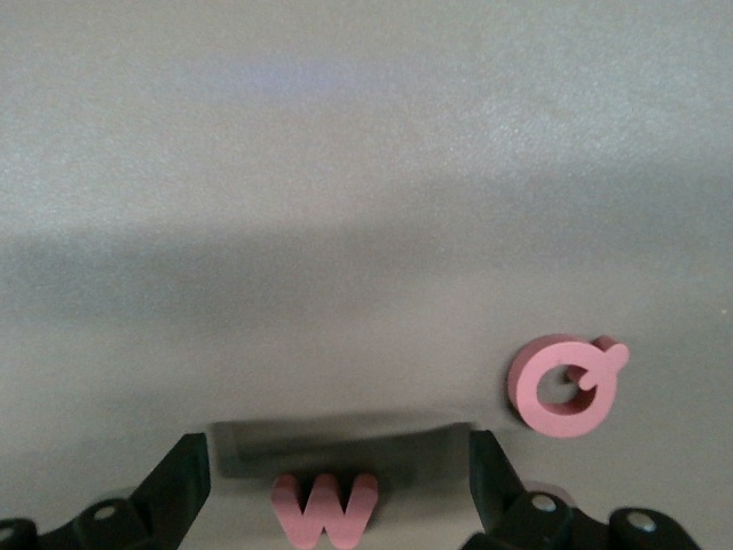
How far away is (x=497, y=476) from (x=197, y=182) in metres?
0.121

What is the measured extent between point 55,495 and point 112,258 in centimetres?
8.8

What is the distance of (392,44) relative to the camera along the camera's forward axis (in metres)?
0.128

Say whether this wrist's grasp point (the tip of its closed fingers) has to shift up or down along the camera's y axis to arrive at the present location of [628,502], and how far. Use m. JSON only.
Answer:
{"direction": "down", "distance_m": 0.020}

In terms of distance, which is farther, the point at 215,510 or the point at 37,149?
the point at 215,510

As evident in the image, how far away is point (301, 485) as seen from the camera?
15.3 cm

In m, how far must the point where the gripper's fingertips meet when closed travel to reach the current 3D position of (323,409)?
0.023

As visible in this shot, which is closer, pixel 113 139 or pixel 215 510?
pixel 113 139

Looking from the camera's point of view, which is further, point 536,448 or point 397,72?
point 536,448

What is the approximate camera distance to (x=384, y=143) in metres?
0.133

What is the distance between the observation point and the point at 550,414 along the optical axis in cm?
14.1

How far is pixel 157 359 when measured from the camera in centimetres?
14.5

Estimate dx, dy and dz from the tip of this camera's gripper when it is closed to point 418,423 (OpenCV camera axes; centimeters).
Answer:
(2.7, -1.1, -1.5)

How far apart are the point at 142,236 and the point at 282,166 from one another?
0.049 meters

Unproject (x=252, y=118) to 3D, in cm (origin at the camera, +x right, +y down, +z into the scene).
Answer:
(-3.5, -4.7, 13.2)

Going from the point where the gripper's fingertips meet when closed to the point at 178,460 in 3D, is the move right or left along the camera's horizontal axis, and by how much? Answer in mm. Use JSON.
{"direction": "left", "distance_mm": 45}

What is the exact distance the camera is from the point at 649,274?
14.0 cm

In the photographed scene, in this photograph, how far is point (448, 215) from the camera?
0.450ft

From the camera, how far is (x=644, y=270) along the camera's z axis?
14.0 centimetres

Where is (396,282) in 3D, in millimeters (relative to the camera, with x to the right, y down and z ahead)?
(9, 2, 141)

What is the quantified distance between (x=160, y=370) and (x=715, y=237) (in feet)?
0.601

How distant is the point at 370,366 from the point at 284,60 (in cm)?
9.7

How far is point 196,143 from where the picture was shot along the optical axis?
13.3 centimetres

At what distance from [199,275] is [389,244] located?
61 mm

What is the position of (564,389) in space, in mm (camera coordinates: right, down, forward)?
(64, 37, 146)
